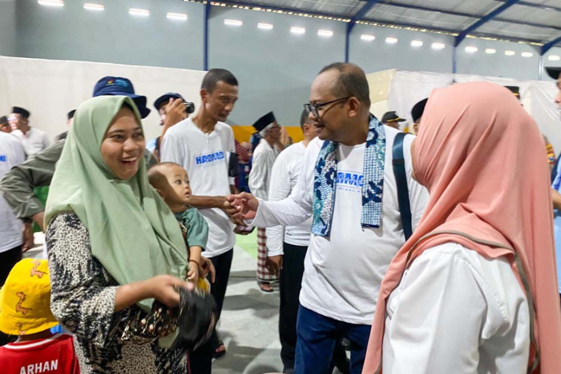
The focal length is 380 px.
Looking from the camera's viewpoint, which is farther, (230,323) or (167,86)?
(167,86)

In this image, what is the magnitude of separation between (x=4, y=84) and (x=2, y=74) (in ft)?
0.60

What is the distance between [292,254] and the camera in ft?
9.94

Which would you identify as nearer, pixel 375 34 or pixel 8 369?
pixel 8 369

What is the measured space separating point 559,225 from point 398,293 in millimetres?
1868

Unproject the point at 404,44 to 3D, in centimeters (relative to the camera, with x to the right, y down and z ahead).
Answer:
(425, -486, 1309)

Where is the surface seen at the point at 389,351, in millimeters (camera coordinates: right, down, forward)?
(315, 477, 1111)

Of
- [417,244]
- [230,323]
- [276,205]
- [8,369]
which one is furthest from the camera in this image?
[230,323]

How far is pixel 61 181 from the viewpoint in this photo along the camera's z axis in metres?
1.28

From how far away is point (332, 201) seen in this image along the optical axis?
1809mm

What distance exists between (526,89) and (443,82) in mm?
2262

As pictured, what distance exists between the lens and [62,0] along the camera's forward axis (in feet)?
31.1

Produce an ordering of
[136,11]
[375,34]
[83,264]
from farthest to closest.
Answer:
[375,34]
[136,11]
[83,264]

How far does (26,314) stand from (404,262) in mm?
1500

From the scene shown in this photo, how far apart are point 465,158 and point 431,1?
1285cm

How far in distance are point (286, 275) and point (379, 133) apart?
1.61 m

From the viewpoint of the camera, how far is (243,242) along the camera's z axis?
23.3 feet

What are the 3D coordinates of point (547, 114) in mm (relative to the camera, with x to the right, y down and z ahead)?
(6422, -1738, 9219)

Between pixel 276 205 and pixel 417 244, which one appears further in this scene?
pixel 276 205

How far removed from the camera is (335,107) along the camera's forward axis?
5.92ft

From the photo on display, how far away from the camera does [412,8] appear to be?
1195 cm

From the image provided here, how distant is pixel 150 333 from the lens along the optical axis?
1215 mm

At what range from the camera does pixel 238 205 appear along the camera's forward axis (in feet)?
7.15
